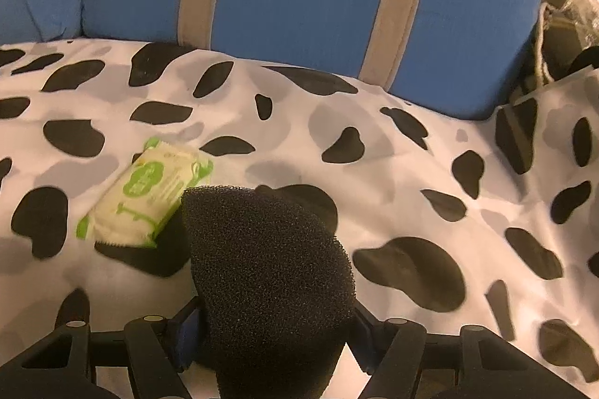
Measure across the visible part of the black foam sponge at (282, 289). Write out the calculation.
True span ≈ 5.4 cm
Edges: (201, 301), (354, 280)
Apparent span = sqrt((354 - 201)^2 + (301 - 280)^2) = 154 px
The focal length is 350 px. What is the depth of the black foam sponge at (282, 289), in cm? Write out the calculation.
Distance from the camera = focal length * true span / apparent span = 350 * 5.4 / 154 = 12.3 cm
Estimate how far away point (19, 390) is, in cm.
5.1
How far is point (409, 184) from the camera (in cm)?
26.6
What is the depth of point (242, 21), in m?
0.35
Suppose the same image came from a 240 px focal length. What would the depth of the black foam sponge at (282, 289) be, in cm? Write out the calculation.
Distance from the camera = focal length * true span / apparent span = 240 * 5.4 / 154 = 8.4 cm
